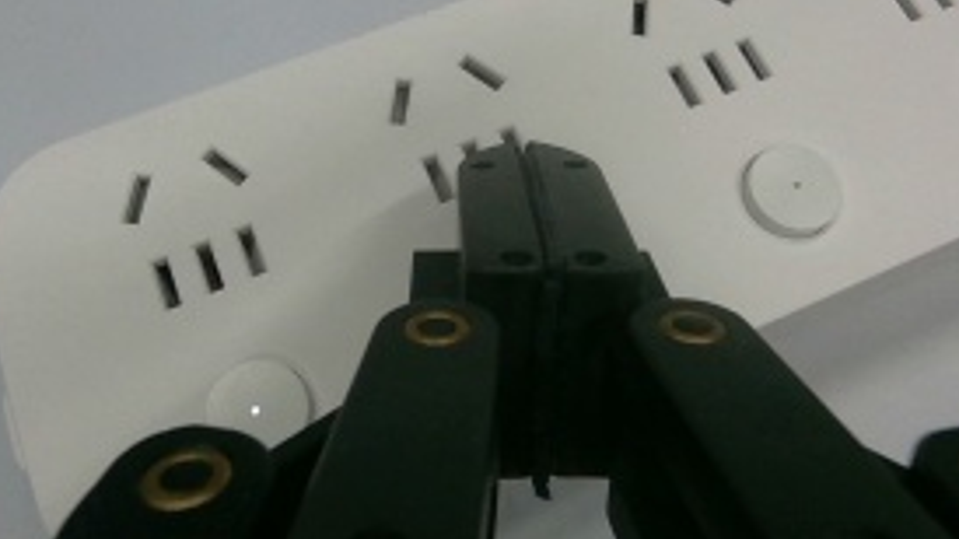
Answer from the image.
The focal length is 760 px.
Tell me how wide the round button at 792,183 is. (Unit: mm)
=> 15
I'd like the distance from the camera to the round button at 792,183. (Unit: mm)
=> 116
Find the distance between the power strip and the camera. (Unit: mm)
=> 124
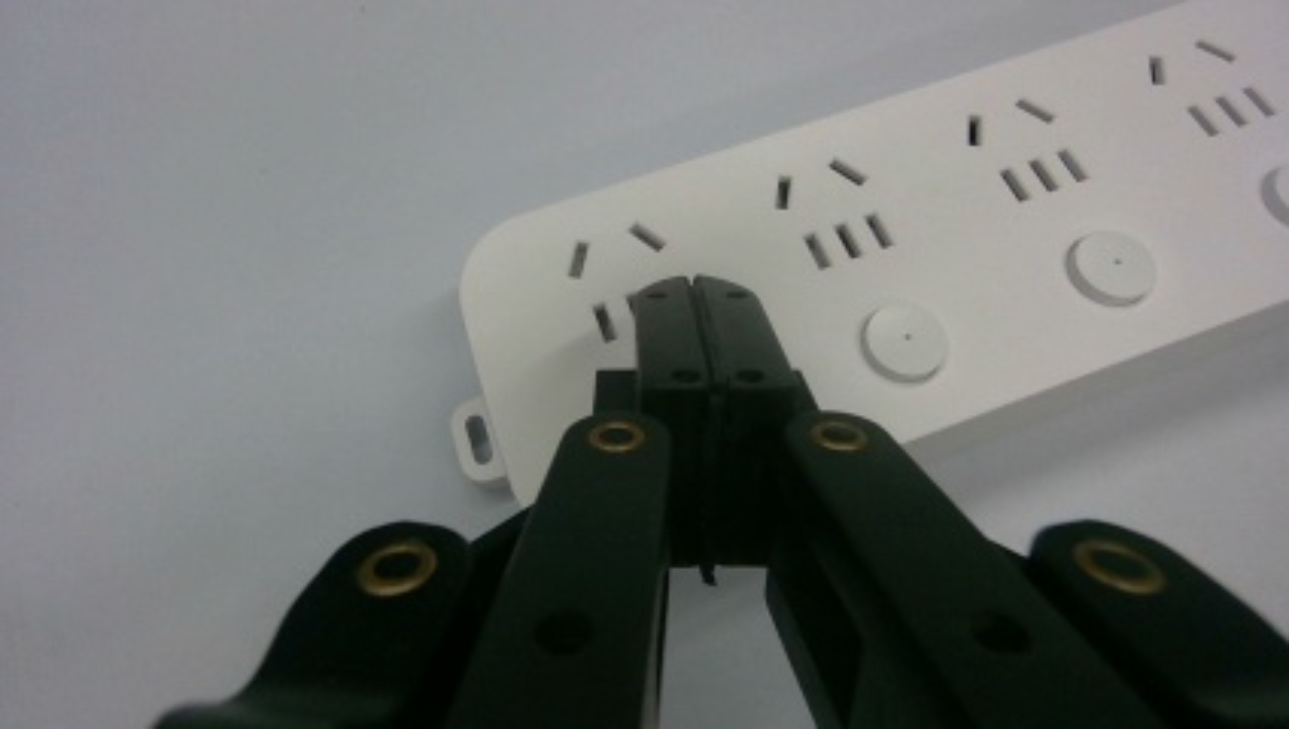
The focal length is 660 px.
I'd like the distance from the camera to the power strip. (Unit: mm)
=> 126
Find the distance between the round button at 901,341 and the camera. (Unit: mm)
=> 118
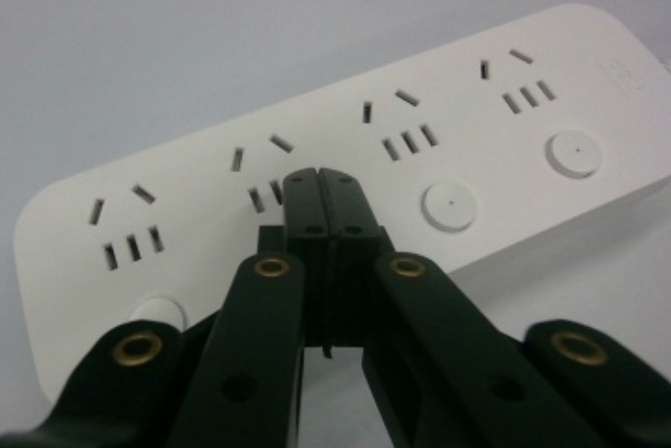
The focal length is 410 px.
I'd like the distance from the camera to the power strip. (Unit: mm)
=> 122
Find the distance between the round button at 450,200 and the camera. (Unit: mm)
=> 113
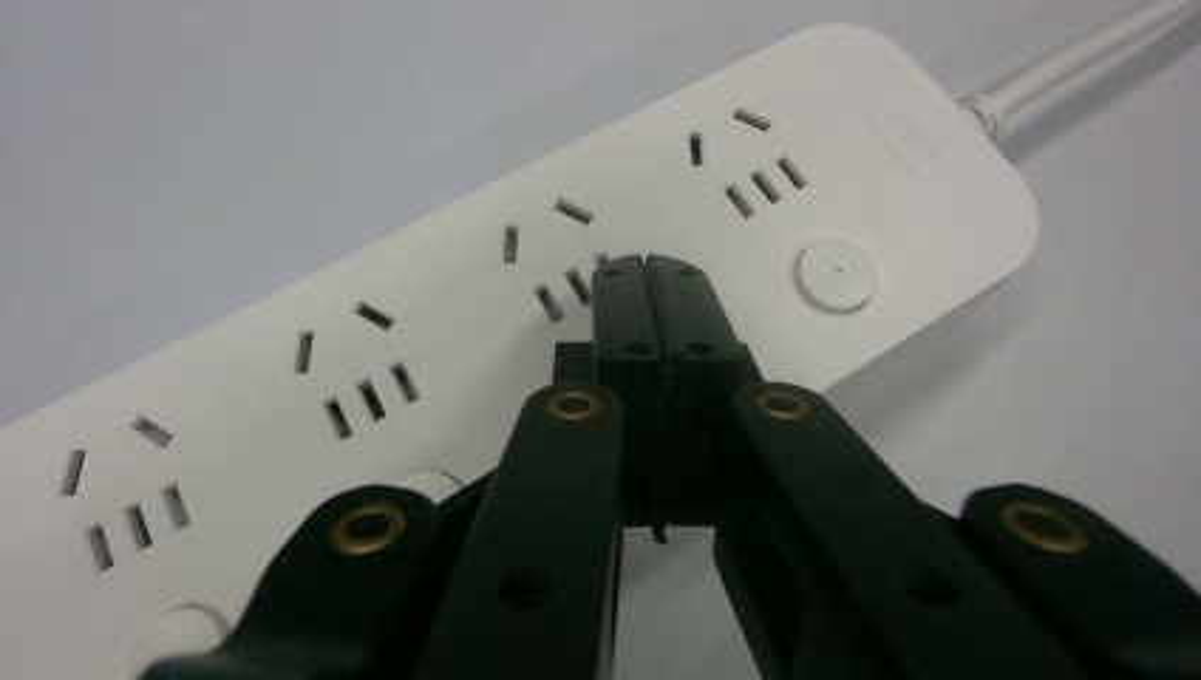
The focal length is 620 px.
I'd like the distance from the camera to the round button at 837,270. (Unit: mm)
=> 115
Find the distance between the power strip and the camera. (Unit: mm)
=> 124
